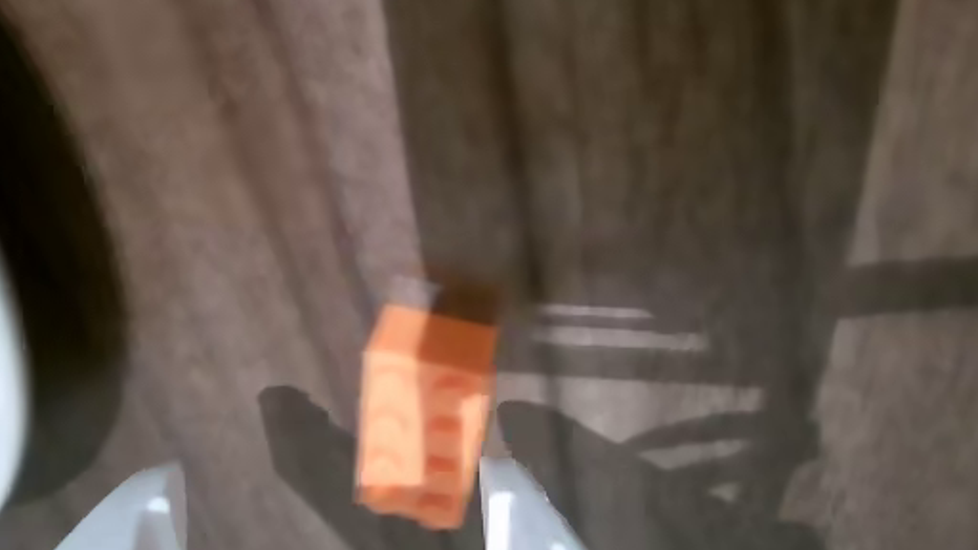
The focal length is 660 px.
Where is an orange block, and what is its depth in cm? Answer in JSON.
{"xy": [426, 369], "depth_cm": 9.4}
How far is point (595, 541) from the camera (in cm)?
12.0
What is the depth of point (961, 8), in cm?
6.7
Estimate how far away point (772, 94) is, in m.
0.07
